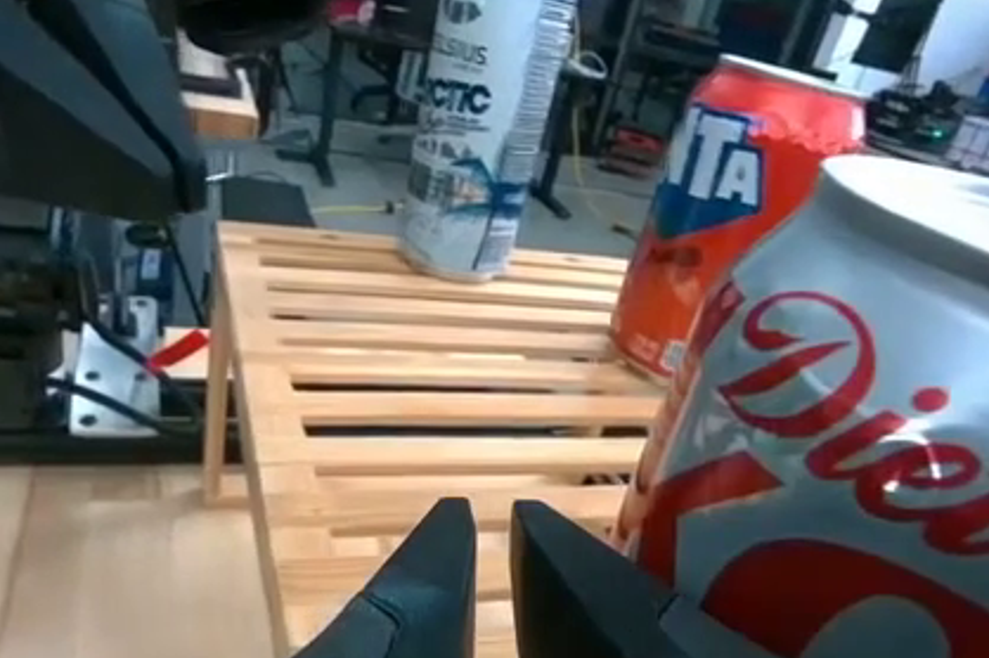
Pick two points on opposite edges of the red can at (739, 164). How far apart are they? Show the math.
True size ≈ 11.0 cm
Endpoints: (614, 315), (810, 79)
Apparent size = √((810 - 614)² + (315 - 79)²) = 307 px
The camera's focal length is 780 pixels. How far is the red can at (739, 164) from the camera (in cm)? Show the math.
Depth = focal length · true size / apparent size = 780 · 11.0 / 307 = 27.9 cm
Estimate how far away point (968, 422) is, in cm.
6.9
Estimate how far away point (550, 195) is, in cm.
440.9
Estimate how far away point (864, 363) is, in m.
0.076
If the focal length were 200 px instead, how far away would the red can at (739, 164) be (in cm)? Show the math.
Depth = focal length · true size / apparent size = 200 · 11.0 / 307 = 7.2 cm
